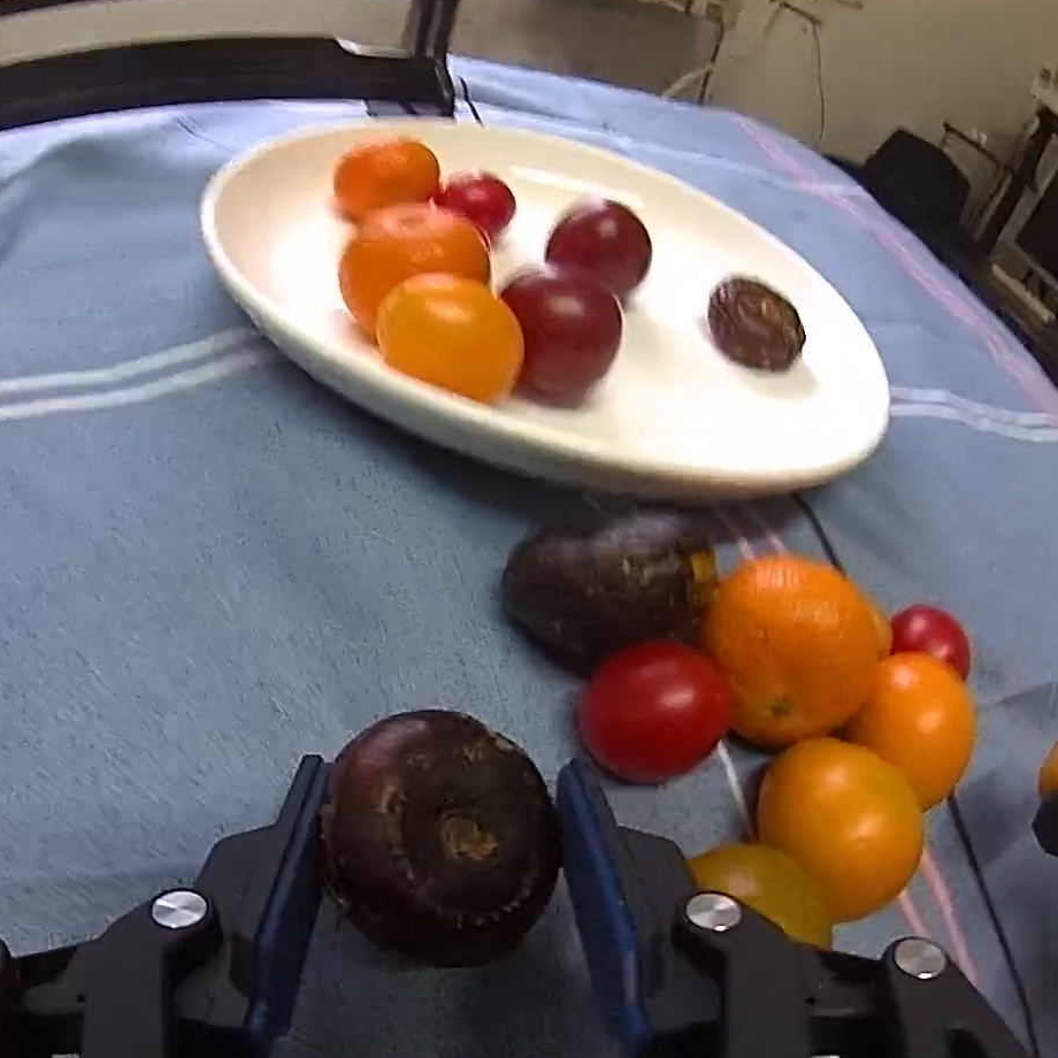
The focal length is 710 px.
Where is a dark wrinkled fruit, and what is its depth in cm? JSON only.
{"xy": [437, 825], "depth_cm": 10.0}
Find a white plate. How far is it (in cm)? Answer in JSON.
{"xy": [680, 420], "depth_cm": 21.3}
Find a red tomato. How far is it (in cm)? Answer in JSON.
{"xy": [654, 717], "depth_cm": 13.0}
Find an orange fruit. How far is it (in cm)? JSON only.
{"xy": [788, 628], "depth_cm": 13.5}
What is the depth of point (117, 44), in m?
0.25
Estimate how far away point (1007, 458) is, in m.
0.27
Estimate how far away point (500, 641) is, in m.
0.16
